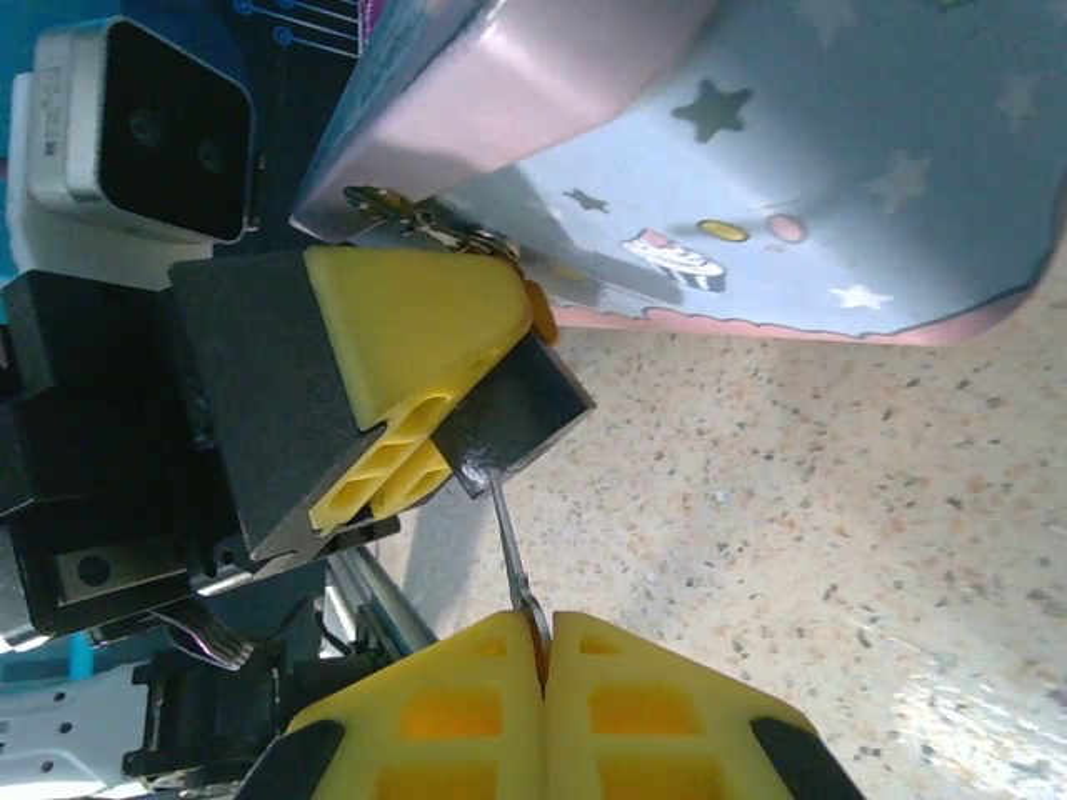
Operator: The padlock width? Tell me briefly.
Robot: Just about 18 millimetres.
Operator: How far is the padlock from me, looking through this camera? Tell me briefly.
Robot: That's 125 millimetres.
